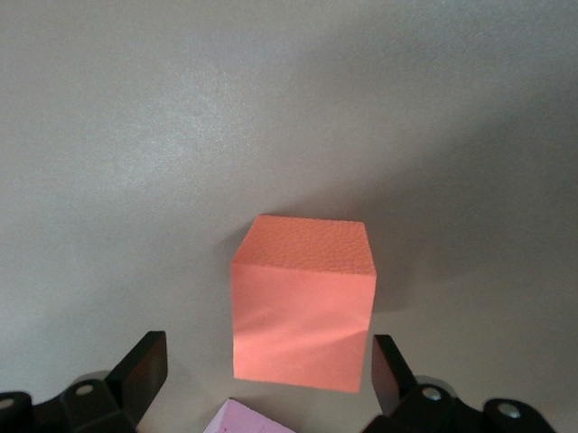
- farther from lens, the pink block at (x=233, y=419) or the orange block at (x=303, y=271): pink block
- true length of the orange block at (x=303, y=271) (centimetres): 8
- the orange block at (x=303, y=271) real width (centimetres): 6
- the pink block at (x=233, y=419) to the orange block at (x=303, y=271) dist (centimetres): 16
